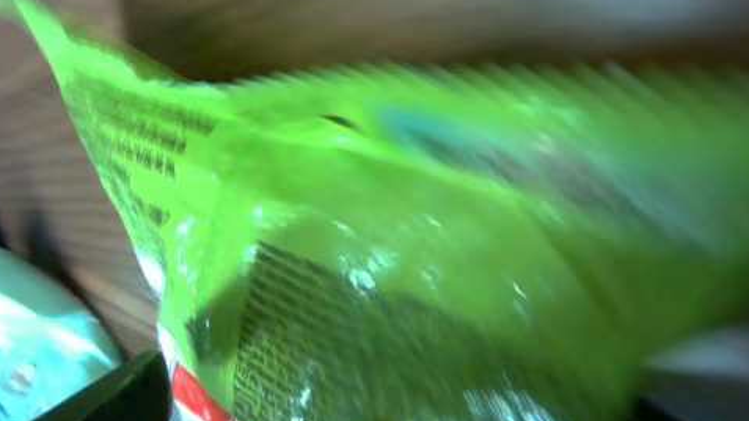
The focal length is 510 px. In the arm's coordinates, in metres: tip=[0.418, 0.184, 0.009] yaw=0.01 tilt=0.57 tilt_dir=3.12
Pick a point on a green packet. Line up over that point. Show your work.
Green packet: at (437, 239)
Going straight down, the gripper lands at: (405, 325)
Gap right in the image ≈ 0.012 m
Gap up in the image ≈ 0.032 m
Image right, in the arm's axes = (cos(yaw), sin(yaw)) = (cos(0.01), sin(0.01)) = (1.000, 0.010)
Image up, in the arm's axes = (-sin(yaw), cos(yaw)) = (-0.010, 1.000)
Move = gap right * image right + gap up * image up = 0.012 * (1.000, 0.010) + 0.032 * (-0.010, 1.000) = (0.012, 0.032) m
Goal = tip + move = (0.418, 0.184) + (0.012, 0.032) = (0.430, 0.216) m
Distance to move = sqrt(0.012^2 + 0.032^2) = 0.034 m
Lined up before moving (within 0.02 m)? 0.034 >= 0.02, so no
